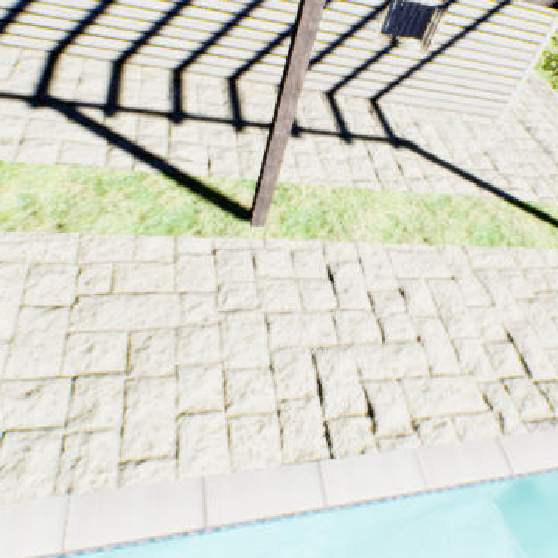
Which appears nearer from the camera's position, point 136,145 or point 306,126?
point 136,145

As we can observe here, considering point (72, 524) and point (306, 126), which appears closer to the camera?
point (72, 524)

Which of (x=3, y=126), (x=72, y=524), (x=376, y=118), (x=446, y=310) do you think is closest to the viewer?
(x=72, y=524)

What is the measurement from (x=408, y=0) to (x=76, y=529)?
7.65 metres

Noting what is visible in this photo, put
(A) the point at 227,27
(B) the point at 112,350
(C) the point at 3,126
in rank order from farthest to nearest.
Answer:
(A) the point at 227,27 > (C) the point at 3,126 > (B) the point at 112,350

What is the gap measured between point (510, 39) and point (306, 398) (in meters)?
6.88

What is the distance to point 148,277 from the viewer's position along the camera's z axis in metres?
4.84

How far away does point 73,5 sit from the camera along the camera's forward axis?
6.44 m

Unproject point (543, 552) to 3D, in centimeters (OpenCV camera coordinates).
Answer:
(361, 366, 689)

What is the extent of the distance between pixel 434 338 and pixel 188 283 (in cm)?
249

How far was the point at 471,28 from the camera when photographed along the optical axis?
23.7 ft

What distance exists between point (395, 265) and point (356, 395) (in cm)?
175

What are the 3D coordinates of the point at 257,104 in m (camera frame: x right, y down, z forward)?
(-0.30, -2.60, 7.18)

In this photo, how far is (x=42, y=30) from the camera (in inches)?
262

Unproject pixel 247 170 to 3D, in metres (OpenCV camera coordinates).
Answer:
(-0.36, -1.38, 6.15)

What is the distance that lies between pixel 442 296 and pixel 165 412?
3.09 meters

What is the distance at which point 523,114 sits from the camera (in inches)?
359

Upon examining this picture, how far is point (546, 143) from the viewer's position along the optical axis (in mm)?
8491

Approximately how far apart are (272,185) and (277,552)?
3.39 metres

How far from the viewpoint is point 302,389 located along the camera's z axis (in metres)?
4.40

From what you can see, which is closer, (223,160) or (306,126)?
(223,160)

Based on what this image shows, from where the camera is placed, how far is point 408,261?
223 inches

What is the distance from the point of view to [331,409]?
4.33 metres
